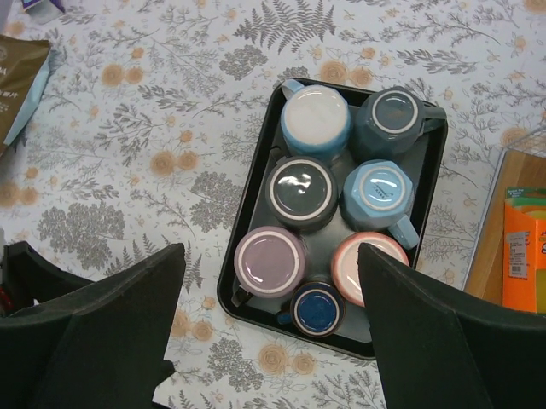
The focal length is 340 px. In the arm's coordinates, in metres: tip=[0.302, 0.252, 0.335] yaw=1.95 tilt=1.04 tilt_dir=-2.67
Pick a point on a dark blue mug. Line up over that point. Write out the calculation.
Dark blue mug: at (317, 306)
Spot straight below the gripper: (308, 257)
Gap right in the image ≈ 0.010 m
Gap up in the image ≈ -0.053 m
Image right, in the arm's axes = (cos(yaw), sin(yaw)) = (cos(1.95), sin(1.95)) = (-0.370, 0.929)
Image up, in the arm's axes = (-sin(yaw), cos(yaw)) = (-0.929, -0.370)
Move = gap right × image right + gap up × image up = 0.010 × (-0.370, 0.929) + (-0.053) × (-0.929, -0.370) = (0.046, 0.029) m
Target = tip + move = (0.302, 0.252) + (0.046, 0.029) = (0.348, 0.281) m
Distance to move = √(0.046² + 0.029²) = 0.054 m
Lined up to begin with (within 0.02 m)? 0.054 ≥ 0.02, so no
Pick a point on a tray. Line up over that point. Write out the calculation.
Tray: at (351, 340)
Spot straight below the gripper: (308, 257)
Gap right in the image ≈ 0.050 m
Gap up in the image ≈ -0.106 m
Image right, in the arm's axes = (cos(yaw), sin(yaw)) = (cos(1.95), sin(1.95)) = (-0.370, 0.929)
Image up, in the arm's axes = (-sin(yaw), cos(yaw)) = (-0.929, -0.370)
Move = gap right × image right + gap up × image up = 0.050 × (-0.370, 0.929) + (-0.106) × (-0.929, -0.370) = (0.080, 0.086) m
Target = tip + move = (0.302, 0.252) + (0.080, 0.086) = (0.382, 0.338) m
Distance to move = √(0.080² + 0.086²) = 0.117 m
Lined up to begin with (within 0.02 m)? 0.117 ≥ 0.02, so no
